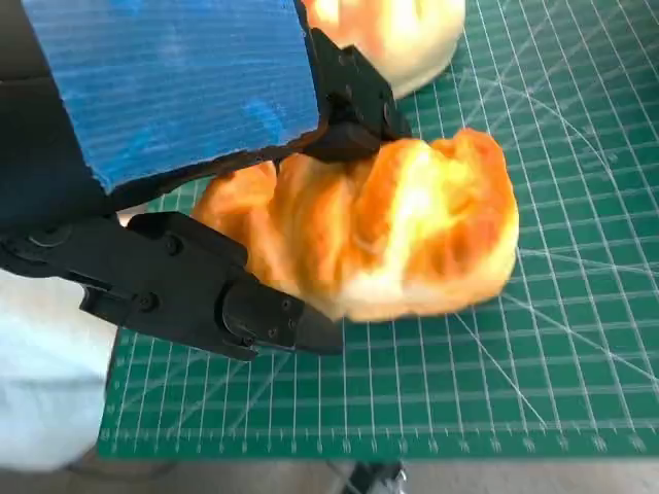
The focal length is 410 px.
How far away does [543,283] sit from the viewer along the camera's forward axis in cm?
13.9

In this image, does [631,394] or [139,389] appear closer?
[631,394]

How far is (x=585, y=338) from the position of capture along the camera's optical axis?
0.129 meters

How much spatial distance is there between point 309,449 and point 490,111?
154 millimetres

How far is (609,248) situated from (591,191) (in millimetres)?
23

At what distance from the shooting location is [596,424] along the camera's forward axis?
119 millimetres

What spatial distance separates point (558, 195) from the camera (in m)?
0.151

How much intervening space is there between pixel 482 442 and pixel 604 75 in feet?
0.507

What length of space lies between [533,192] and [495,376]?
2.80 inches

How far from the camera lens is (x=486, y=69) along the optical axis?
0.185 meters

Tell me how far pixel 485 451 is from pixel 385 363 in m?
0.041

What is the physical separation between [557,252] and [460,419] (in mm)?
67

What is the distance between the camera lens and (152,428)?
0.510ft

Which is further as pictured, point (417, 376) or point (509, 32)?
point (509, 32)

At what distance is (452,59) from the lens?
0.631 feet

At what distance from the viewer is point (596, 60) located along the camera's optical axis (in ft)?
0.560

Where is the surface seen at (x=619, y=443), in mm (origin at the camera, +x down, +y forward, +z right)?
(56, 116, 84)

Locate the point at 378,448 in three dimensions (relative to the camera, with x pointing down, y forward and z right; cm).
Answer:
(6.5, 13.2, 1.7)

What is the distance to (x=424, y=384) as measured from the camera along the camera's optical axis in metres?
0.136

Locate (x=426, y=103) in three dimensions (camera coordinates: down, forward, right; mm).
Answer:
(-67, 186, 45)
